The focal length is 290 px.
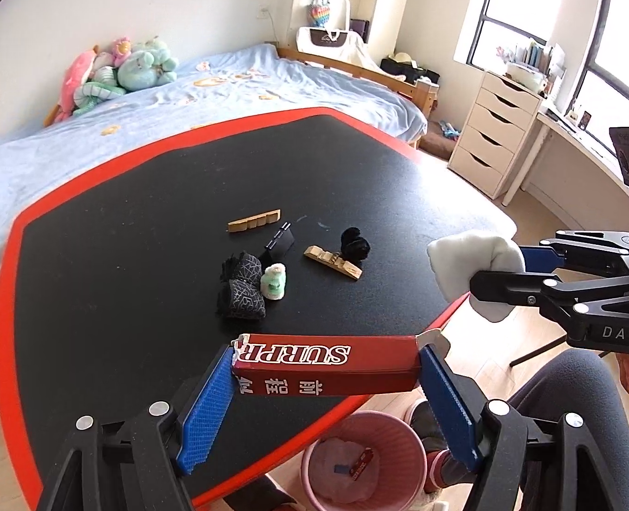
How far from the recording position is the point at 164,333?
21.1 centimetres

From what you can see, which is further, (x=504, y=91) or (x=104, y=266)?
(x=504, y=91)

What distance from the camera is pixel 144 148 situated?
426 mm

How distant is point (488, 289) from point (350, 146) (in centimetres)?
40.0

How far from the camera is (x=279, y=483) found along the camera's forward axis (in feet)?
1.54

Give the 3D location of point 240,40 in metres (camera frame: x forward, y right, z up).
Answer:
(1.279, -0.442, 1.260)

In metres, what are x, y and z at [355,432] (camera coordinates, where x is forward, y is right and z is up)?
(0.496, 0.079, -0.358)

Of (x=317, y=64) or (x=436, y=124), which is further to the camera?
(x=436, y=124)

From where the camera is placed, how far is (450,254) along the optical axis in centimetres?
14.0

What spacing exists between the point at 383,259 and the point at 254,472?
0.23 meters

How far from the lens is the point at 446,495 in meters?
0.45

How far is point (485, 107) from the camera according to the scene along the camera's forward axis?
1173mm

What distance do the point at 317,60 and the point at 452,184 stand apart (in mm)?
1171

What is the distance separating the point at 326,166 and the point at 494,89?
134.0cm

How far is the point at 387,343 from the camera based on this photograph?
0.11 m

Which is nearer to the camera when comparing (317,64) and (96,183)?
(96,183)

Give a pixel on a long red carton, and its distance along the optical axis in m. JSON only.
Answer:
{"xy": [325, 370], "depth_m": 0.103}

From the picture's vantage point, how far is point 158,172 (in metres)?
0.37
